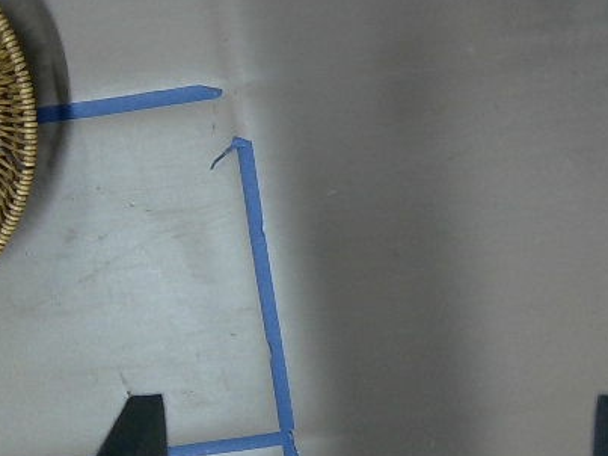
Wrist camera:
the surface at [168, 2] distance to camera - 41 cm.
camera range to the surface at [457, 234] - 45 cm.
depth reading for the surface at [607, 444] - 14 cm.
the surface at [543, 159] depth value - 44 cm.
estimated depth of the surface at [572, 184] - 44 cm.
